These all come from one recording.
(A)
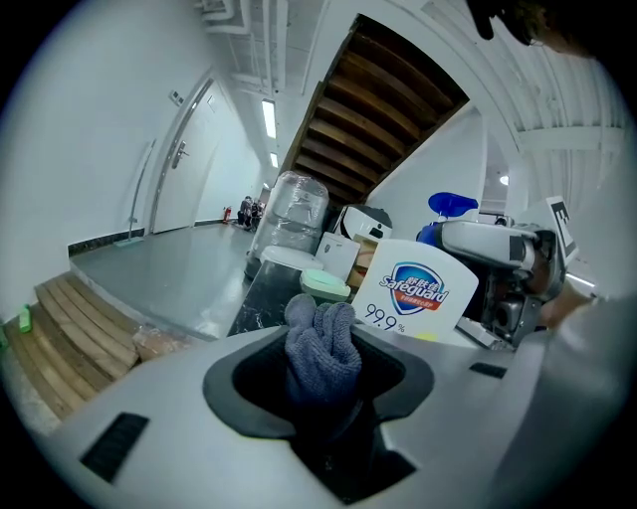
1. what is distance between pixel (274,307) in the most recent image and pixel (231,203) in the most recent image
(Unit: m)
4.08 m
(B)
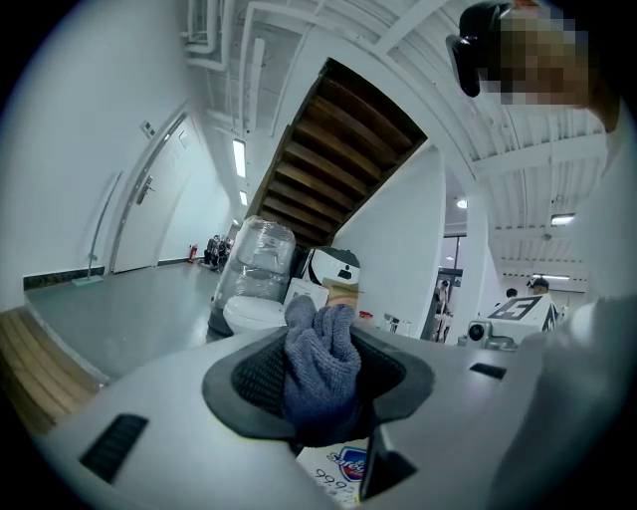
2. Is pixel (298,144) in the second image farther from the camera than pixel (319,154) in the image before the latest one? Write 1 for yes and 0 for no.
0
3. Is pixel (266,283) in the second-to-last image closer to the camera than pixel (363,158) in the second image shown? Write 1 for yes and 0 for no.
1
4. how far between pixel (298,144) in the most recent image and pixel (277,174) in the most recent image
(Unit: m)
0.44 m
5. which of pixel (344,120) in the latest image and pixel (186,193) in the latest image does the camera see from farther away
Pixel (186,193) in the latest image
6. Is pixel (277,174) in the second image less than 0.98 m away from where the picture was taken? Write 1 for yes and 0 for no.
0
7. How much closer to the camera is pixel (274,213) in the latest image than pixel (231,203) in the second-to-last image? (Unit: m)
1.16 m
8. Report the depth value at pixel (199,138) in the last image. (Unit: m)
1.55 m
